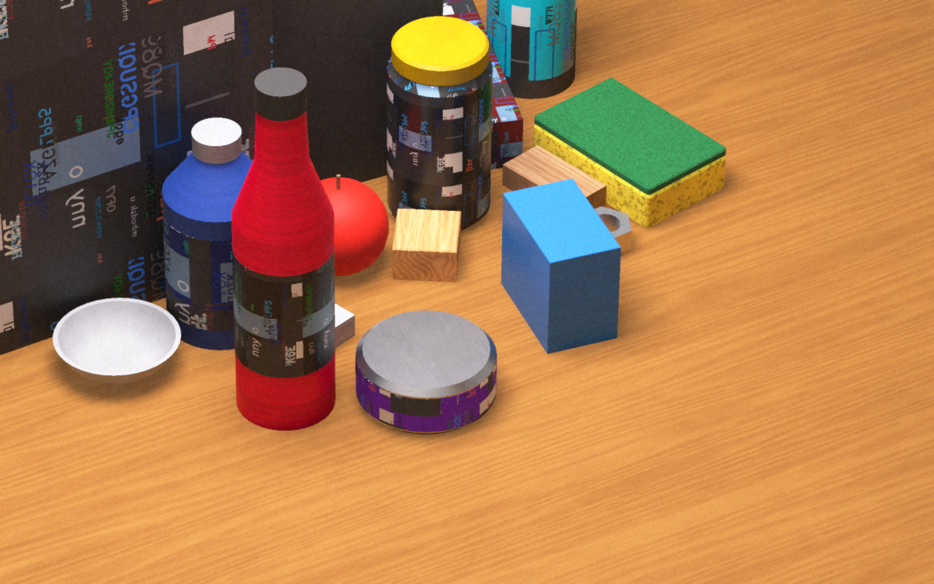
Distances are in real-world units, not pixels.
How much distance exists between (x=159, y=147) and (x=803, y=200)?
1.431ft

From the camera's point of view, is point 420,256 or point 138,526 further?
point 420,256

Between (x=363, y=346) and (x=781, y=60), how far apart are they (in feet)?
1.513

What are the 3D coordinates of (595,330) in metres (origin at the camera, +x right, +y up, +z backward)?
(0.079, -0.024, -2.583)

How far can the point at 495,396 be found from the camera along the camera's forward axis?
2.545 metres

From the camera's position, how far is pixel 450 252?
8.608 feet

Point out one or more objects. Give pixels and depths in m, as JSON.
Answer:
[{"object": "bottle", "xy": [203, 233], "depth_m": 2.527}, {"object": "can", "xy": [425, 372], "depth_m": 2.506}]

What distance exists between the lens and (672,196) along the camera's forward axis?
2.686 meters

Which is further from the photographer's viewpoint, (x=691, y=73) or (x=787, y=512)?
(x=691, y=73)

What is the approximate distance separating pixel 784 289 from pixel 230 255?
1.170 ft

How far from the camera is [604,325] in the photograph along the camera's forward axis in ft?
8.476

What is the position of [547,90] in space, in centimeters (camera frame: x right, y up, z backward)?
(5.4, 13.4, -280.2)

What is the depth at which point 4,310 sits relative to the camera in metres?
2.554

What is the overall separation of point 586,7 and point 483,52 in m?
0.292

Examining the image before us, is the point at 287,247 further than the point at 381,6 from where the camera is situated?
No

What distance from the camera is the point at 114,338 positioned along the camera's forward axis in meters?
2.580

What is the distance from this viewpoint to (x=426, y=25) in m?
2.638

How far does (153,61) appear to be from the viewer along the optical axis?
8.247 ft
